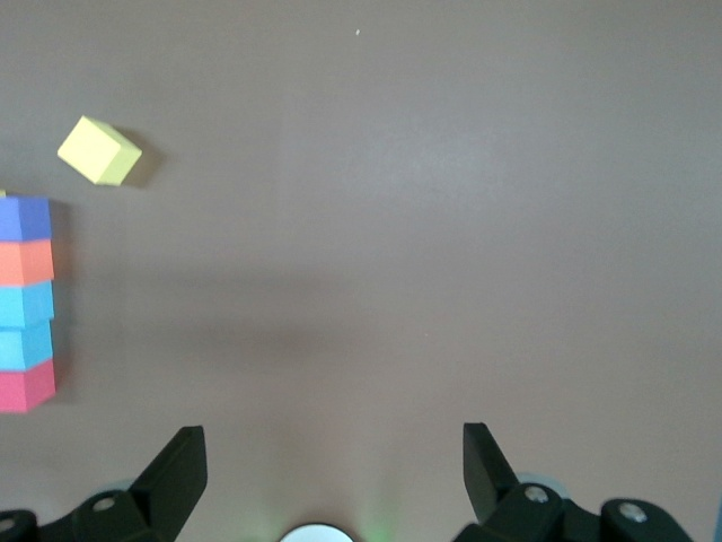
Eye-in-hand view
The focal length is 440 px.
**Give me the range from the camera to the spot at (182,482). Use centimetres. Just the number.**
12.9

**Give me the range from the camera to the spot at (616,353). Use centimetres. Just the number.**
69.1

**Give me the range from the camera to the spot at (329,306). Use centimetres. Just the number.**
67.0

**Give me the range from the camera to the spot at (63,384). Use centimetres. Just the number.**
67.8

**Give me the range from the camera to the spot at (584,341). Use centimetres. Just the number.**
68.7

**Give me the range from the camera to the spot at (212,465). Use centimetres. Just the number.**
70.4

